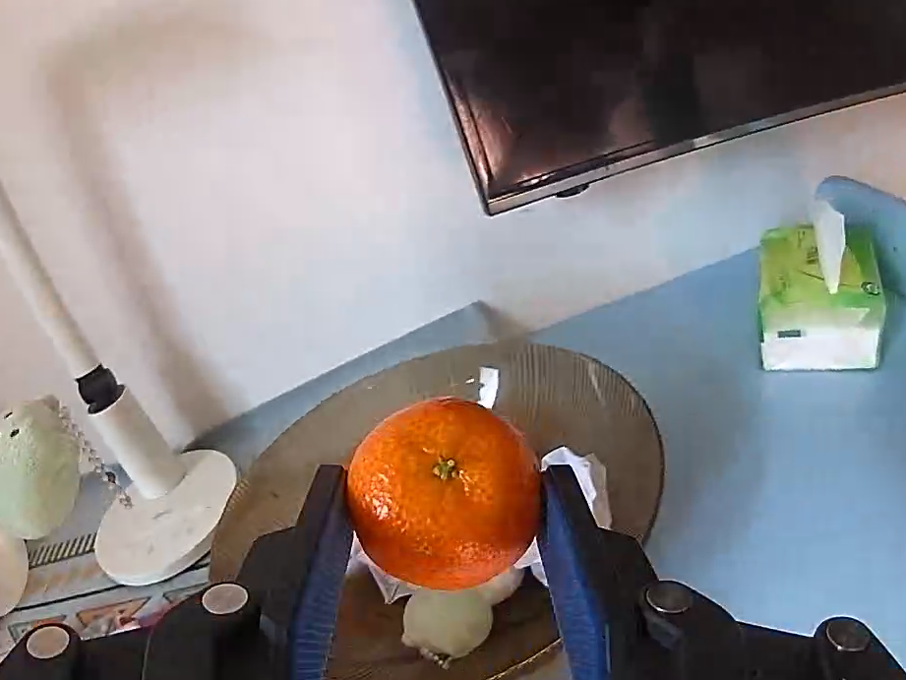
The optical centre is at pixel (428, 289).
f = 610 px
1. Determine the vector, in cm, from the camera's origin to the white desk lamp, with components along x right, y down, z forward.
[-23.8, 16.9, 46.2]
